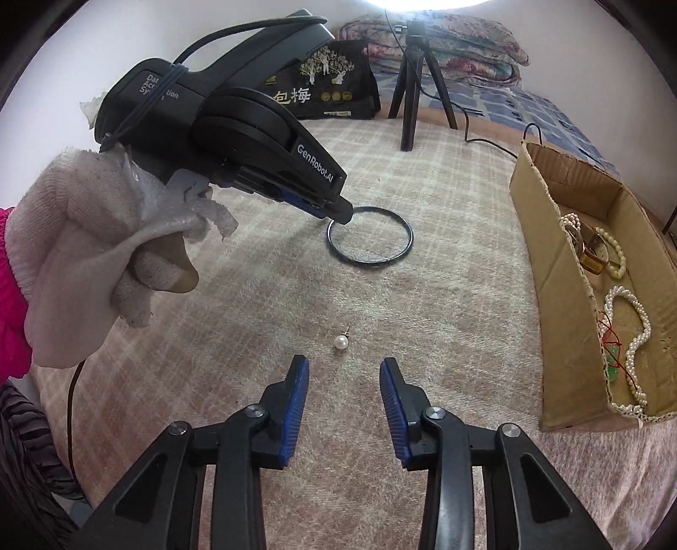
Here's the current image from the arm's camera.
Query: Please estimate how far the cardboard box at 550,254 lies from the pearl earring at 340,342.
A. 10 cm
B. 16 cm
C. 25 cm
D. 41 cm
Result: B. 16 cm
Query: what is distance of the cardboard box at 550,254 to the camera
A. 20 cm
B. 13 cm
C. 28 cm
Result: B. 13 cm
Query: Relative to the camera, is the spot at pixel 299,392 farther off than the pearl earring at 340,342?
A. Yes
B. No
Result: B. No
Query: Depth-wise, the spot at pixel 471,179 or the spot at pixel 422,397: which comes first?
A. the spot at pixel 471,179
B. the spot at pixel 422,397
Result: B. the spot at pixel 422,397
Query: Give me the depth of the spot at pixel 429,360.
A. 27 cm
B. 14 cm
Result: B. 14 cm
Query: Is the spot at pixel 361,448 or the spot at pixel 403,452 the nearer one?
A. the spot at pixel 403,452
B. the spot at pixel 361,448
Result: A. the spot at pixel 403,452
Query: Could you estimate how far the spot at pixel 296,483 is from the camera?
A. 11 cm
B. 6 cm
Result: A. 11 cm
